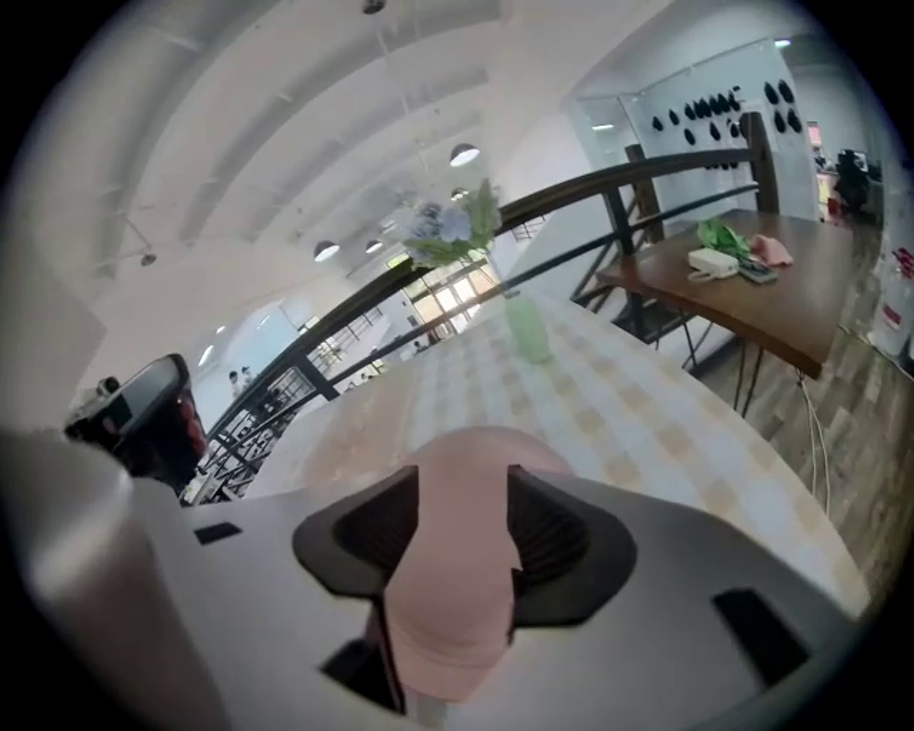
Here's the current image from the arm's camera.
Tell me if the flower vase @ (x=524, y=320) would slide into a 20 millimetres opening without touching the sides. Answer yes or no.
No.

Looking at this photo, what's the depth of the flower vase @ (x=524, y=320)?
About 32 centimetres.

